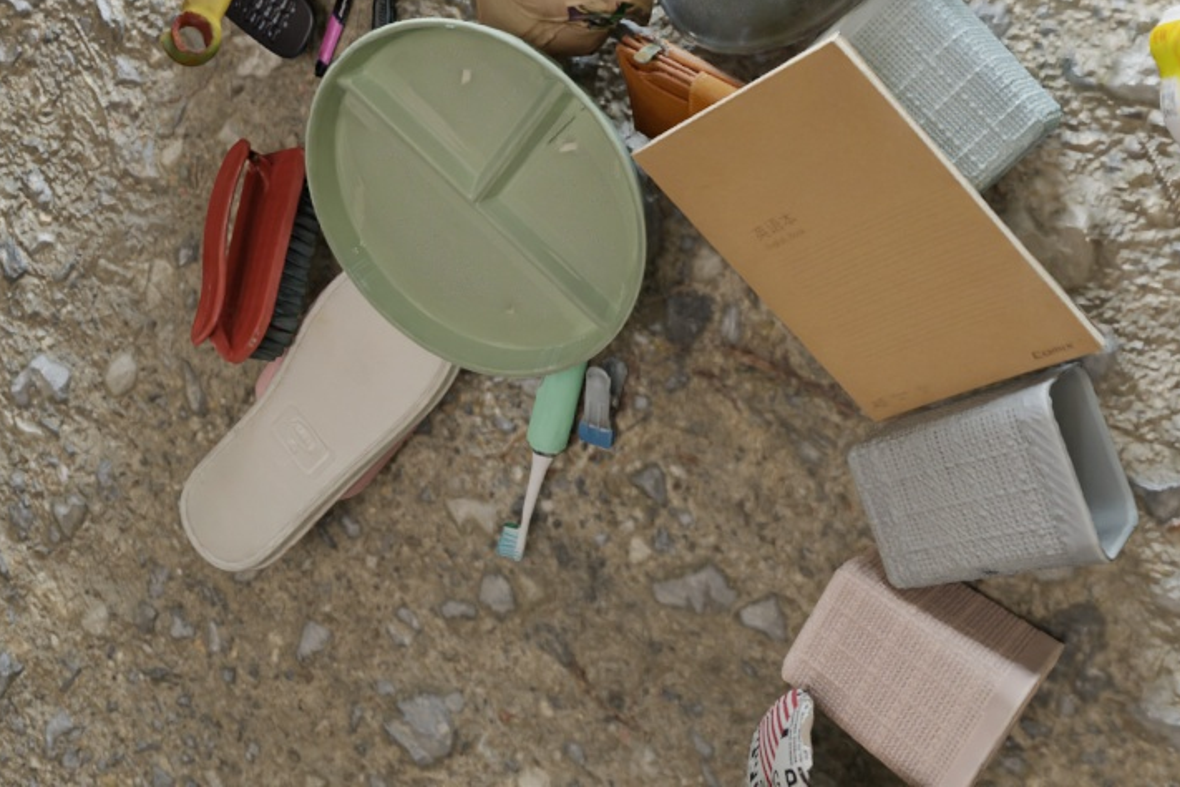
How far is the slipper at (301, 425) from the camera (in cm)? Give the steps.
Edges: (394, 326), (203, 559)
Actual size parallel to the image plane ≈ 20.1 cm
Size in the image = √((394 - 203)² + (559 - 326)²) = 301 px
Focal length ≈ 1520 px
Depth = focal length × actual size / size in the image = 1520 × 20.1 / 301 = 101.5 cm
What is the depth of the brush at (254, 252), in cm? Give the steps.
Edges: (274, 151), (241, 363)
Actual size parallel to the image plane ≈ 14.1 cm
Size in the image = √((274 - 241)² + (363 - 151)²) = 215 px
Depth = focal length × actual size / size in the image = 1520 × 14.1 / 215 = 99.7 cm
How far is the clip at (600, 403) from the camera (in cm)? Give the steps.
Edges: (610, 358), (599, 449)
Actual size parallel to the image plane ≈ 5.7 cm
Size in the image = √((610 - 599)² + (449 - 358)²) = 92 px
Depth = focal length × actual size / size in the image = 1520 × 5.7 / 92 = 94.2 cm
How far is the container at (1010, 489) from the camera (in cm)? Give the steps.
Edges: (871, 533), (1117, 452)
Actual size parallel to the image plane ≈ 13.5 cm
Size in the image = √((1117 - 871)² + (533 - 452)²) = 259 px
Depth = focal length × actual size / size in the image = 1520 × 13.5 / 259 = 79.2 cm
